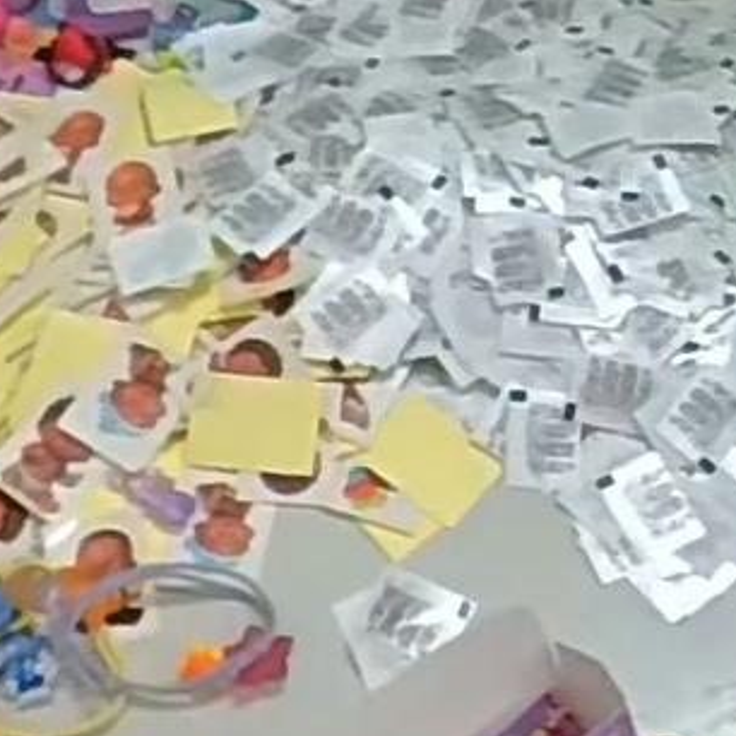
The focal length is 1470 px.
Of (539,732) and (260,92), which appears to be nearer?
(539,732)

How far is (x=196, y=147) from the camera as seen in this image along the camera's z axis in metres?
0.521

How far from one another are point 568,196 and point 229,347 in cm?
12.3

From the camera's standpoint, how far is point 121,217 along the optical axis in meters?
0.505

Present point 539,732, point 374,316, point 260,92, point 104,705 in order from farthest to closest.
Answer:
1. point 260,92
2. point 374,316
3. point 104,705
4. point 539,732

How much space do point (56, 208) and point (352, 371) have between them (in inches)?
4.58

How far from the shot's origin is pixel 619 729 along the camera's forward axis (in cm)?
33.9

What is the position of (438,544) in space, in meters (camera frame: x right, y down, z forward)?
(0.022, 0.055, 0.461)

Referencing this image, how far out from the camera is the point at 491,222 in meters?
0.492

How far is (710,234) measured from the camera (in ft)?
1.594

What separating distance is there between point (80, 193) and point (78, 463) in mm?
97

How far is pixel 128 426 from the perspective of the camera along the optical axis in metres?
0.478

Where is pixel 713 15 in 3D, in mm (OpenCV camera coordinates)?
(129, -133, 540)

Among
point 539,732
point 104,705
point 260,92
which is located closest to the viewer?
point 539,732

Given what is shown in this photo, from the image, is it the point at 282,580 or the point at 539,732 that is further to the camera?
the point at 282,580

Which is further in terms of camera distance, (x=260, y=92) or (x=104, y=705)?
(x=260, y=92)

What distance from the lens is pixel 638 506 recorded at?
461 mm

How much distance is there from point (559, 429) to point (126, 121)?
0.627 feet

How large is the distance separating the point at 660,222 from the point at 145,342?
17.3cm

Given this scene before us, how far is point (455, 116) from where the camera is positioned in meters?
0.511

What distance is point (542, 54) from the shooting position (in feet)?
1.719

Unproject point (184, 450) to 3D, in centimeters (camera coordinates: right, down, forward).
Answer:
(-5.8, 2.6, 47.7)

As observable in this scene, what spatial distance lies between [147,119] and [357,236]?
0.303 ft
